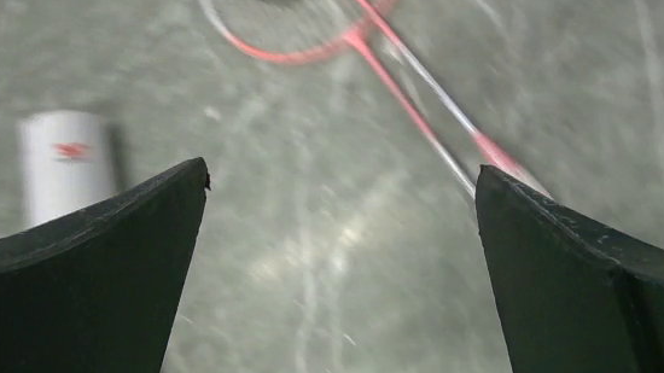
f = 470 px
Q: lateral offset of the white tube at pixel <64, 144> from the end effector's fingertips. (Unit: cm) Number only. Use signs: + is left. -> 26.7
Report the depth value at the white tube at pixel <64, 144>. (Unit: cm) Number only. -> 43.1
